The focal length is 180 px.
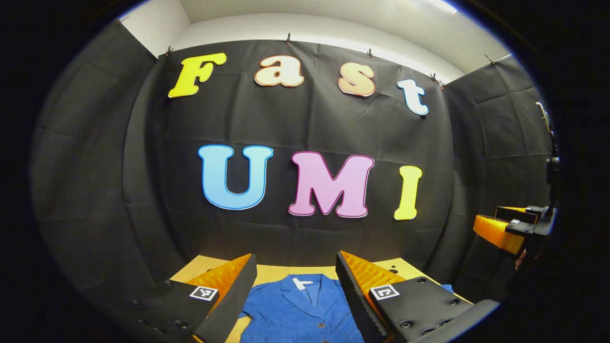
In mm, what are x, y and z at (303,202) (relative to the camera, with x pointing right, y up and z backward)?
(-7, -153, -754)

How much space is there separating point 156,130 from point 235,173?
1.839 feet

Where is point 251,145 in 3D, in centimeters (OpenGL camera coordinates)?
(-23.2, 13.0, -74.3)

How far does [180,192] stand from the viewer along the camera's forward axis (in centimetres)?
70.2

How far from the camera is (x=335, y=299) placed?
0.48 m

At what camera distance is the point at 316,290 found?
54.6 centimetres

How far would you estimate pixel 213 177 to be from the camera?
71.7 cm

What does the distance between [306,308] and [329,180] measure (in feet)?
1.94

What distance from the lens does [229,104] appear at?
73.9cm

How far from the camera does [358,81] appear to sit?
31.93 inches

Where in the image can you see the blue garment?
[300,322]

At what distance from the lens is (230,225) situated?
2.386 ft

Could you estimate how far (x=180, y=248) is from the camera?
0.70 m

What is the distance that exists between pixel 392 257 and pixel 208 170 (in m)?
1.08

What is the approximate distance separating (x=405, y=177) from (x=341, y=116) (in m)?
0.47

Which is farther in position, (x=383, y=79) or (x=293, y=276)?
(x=383, y=79)
